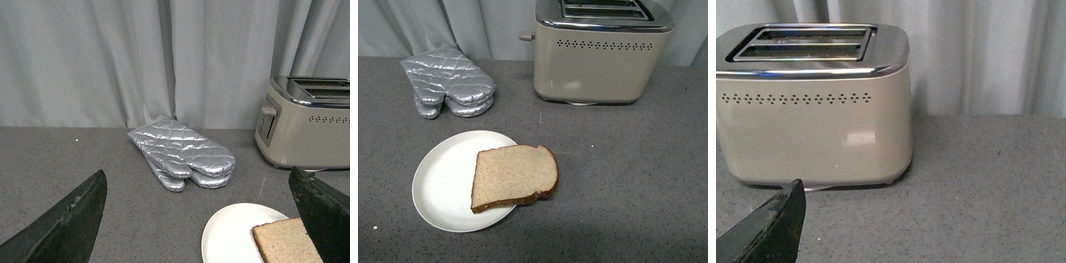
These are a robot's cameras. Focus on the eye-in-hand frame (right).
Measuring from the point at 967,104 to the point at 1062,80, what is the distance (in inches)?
6.89

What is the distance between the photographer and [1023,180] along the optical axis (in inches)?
20.34

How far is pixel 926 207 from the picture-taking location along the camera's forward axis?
48.6 cm

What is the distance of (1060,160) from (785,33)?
1.438 ft

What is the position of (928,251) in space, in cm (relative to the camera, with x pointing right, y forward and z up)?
(4.3, 43.0, -13.4)

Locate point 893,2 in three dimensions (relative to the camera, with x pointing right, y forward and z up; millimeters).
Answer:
(4, 604, 212)

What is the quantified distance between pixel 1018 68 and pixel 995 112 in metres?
0.105

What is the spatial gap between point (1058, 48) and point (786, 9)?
1.507ft

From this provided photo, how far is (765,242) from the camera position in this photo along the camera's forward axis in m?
0.081

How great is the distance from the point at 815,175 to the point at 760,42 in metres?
0.182

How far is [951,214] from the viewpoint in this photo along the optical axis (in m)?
0.473

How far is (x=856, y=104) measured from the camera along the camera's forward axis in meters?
0.432

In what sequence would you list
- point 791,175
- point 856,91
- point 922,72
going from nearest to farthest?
point 856,91 → point 791,175 → point 922,72

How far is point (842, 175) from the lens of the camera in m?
0.496

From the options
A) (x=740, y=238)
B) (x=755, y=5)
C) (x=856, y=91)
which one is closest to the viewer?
(x=740, y=238)

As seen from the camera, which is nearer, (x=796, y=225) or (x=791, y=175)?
(x=796, y=225)

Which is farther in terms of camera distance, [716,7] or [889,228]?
[716,7]

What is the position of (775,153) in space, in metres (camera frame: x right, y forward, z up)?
(-0.143, 0.483, -0.026)

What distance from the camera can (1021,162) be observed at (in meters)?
0.551

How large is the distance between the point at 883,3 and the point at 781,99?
272 mm

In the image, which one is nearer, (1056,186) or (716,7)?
(1056,186)

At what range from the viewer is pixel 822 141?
0.464 meters

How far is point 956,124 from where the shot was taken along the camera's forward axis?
0.647 meters
